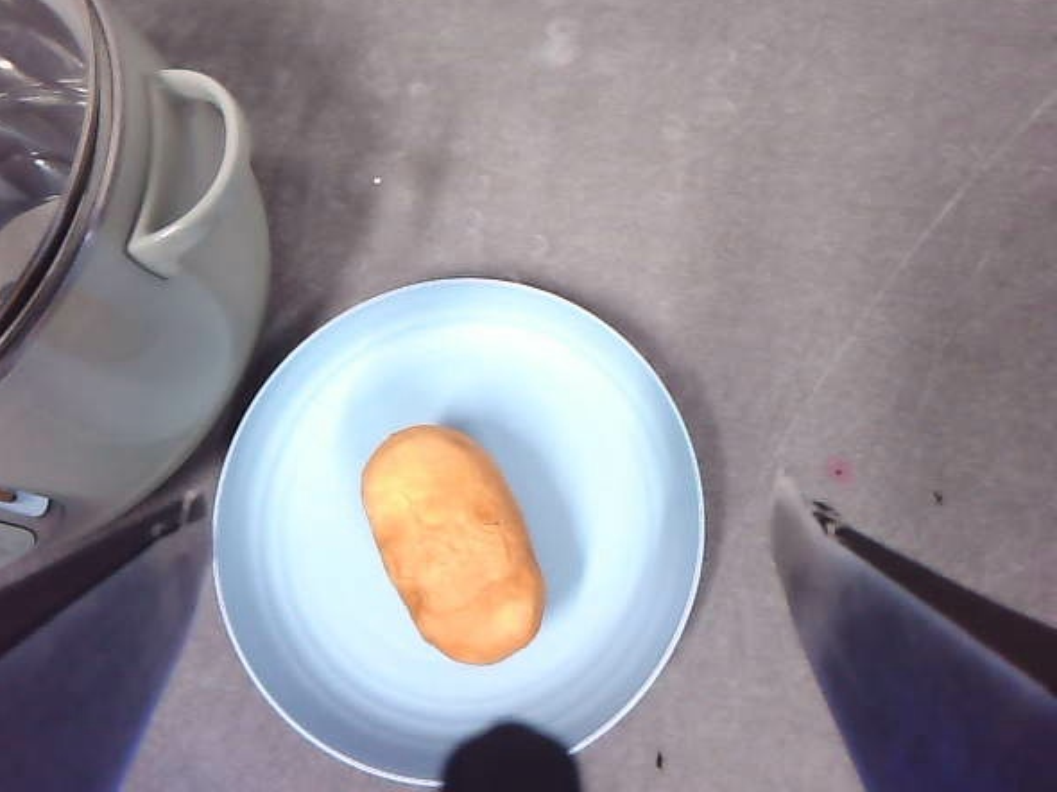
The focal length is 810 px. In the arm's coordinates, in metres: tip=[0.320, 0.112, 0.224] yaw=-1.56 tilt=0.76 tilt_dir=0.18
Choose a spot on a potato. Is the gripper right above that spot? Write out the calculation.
Potato: at (441, 509)
Spot straight below the gripper: (572, 615)
Offset right in the picture ≈ -0.043 m
Offset up in the picture ≈ 0.031 m
Picture right, in the arm's axes = (cos(yaw), sin(yaw)) = (cos(-1.56), sin(-1.56)) = (0.011, -1.000)
Picture up, in the arm's axes = (-sin(yaw), cos(yaw)) = (1.000, 0.011)
Move = offset right · picture right + offset up · picture up = -0.043 · (0.011, -1.000) + 0.031 · (1.000, 0.011) = (0.031, 0.043) m
Goal = tip + move = (0.320, 0.112) + (0.031, 0.043) = (0.351, 0.155) m
Length of the move = √(0.031² + 0.043²) = 0.053 m
Lined up (within 0.02 m)? 0.053 ≥ 0.02, so no
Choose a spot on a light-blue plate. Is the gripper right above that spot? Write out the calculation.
Light-blue plate: at (506, 362)
Spot straight below the gripper: (572, 615)
Offset right in the picture ≈ -0.026 m
Offset up in the picture ≈ 0.106 m
Picture right, in the arm's axes = (cos(yaw), sin(yaw)) = (cos(-1.56), sin(-1.56)) = (0.011, -1.000)
Picture up, in the arm's axes = (-sin(yaw), cos(yaw)) = (1.000, 0.011)
Move = offset right · picture right + offset up · picture up = -0.026 · (0.011, -1.000) + 0.106 · (1.000, 0.011) = (0.106, 0.027) m
Goal = tip + move = (0.320, 0.112) + (0.106, 0.027) = (0.426, 0.139) m
Length of the move = √(0.106² + 0.027²) = 0.109 m
Lined up (within 0.02 m)? 0.109 ≥ 0.02, so no
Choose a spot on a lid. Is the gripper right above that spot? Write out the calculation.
Lid: at (0, 20)
Spot straight below the gripper: (572, 615)
Offset right in the picture ≈ -0.220 m
Offset up in the picture ≈ 0.222 m
Picture right, in the arm's axes = (cos(yaw), sin(yaw)) = (cos(-1.56), sin(-1.56)) = (0.011, -1.000)
Picture up, in the arm's axes = (-sin(yaw), cos(yaw)) = (1.000, 0.011)
Move = offset right · picture right + offset up · picture up = -0.220 · (0.011, -1.000) + 0.222 · (1.000, 0.011) = (0.220, 0.222) m
Goal = tip + move = (0.320, 0.112) + (0.220, 0.222) = (0.540, 0.334) m
Length of the move = √(0.220² + 0.222²) = 0.313 m
Lined up (within 0.02 m)? 0.313 ≥ 0.02, so no
